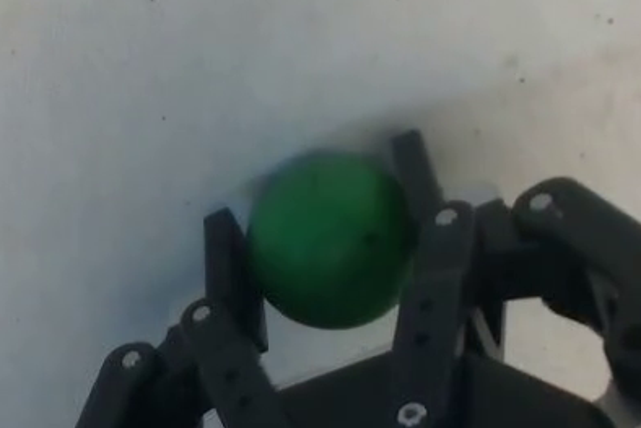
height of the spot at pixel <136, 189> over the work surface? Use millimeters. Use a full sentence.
Relative to the work surface, the height of the spot at pixel <136, 189> is 0 millimetres.
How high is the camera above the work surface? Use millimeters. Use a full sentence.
The lens's height over the work surface is 215 millimetres.
